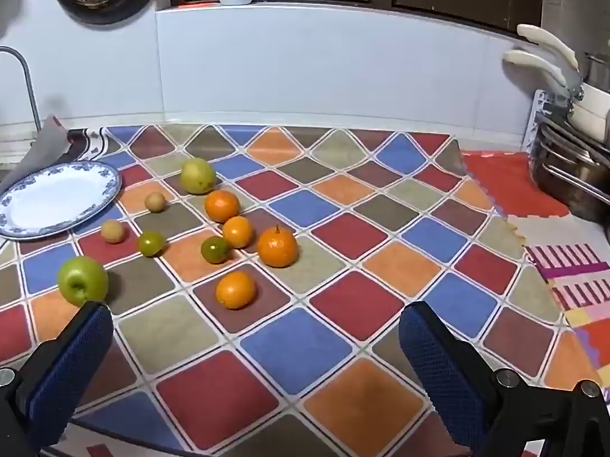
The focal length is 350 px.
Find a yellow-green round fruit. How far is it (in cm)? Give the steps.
Pixel: (199, 176)
Edge pixels: (198, 158), (198, 194)
Size in pixels = 194 - 158 = 36 px
Real size ≈ 4.8 cm
Depth = focal length · real size / size in pixels = 350 · 4.8 / 36 = 46.7 cm
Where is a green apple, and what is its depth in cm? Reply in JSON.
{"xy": [83, 280], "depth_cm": 27.8}
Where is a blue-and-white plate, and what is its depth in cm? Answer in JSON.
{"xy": [48, 202], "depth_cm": 46.0}
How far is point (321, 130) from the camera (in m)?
0.573
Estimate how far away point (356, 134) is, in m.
0.567
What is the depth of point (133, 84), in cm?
58.7
